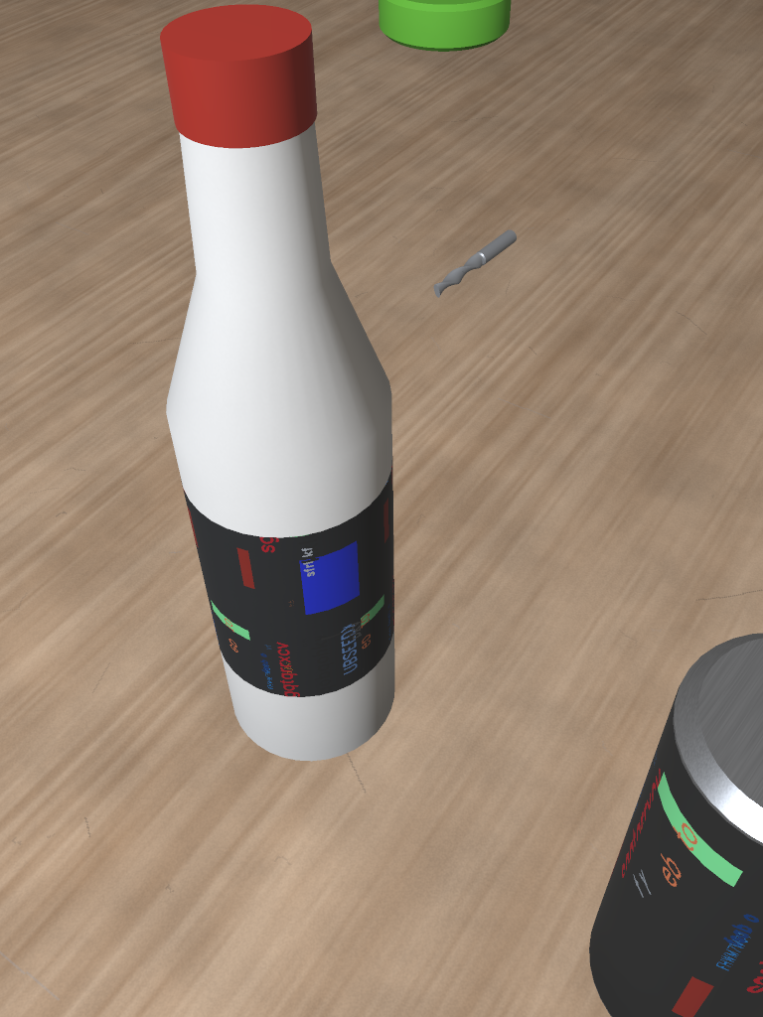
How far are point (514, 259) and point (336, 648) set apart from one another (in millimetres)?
336

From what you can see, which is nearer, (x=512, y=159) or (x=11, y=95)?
(x=512, y=159)

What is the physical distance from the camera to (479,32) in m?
0.768

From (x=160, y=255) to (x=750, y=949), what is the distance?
1.584ft

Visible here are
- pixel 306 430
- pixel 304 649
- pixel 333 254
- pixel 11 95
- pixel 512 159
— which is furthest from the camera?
pixel 11 95

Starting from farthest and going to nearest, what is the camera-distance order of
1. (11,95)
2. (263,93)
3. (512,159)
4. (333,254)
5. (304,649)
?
(11,95) → (512,159) → (333,254) → (304,649) → (263,93)

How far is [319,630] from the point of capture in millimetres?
285

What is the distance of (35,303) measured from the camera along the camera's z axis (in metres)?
0.536

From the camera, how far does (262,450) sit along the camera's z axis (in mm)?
235

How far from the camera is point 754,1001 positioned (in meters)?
0.227

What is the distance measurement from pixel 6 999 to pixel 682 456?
13.28 inches

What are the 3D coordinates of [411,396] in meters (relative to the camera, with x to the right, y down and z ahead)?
(0.015, -0.055, 0.475)

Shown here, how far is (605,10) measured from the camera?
0.833 metres

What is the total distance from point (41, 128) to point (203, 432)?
553mm

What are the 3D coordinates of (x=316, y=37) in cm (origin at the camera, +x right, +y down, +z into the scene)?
(-5.4, -38.9, 80.1)

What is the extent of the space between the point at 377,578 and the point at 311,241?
0.355ft

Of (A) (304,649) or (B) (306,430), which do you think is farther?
(A) (304,649)

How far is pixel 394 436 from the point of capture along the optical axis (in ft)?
1.491

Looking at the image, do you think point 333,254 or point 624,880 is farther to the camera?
point 333,254

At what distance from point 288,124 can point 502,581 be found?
23.4cm

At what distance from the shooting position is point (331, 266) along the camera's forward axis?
23.1cm

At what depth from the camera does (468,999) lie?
28.2 cm

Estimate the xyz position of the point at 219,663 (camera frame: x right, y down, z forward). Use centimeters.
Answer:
(-6.1, 5.9, 36.6)
